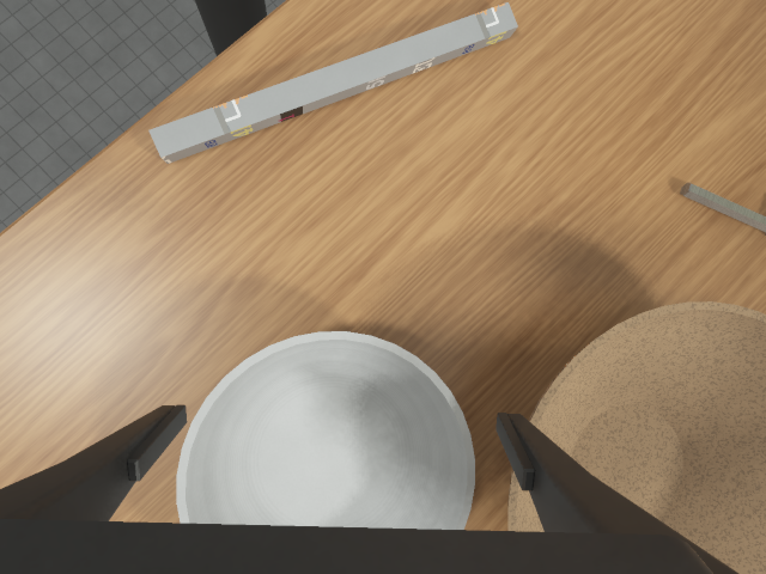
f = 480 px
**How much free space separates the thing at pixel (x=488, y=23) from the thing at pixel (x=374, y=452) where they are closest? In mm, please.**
83 mm

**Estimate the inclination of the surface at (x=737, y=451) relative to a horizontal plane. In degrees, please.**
37°

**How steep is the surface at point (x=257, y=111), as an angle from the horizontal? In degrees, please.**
0°

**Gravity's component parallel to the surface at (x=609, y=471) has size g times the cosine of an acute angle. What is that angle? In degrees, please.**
90°

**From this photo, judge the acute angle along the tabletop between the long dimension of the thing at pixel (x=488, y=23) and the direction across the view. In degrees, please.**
23°

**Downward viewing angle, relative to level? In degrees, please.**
81°

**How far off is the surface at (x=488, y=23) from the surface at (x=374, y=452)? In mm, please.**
187 mm

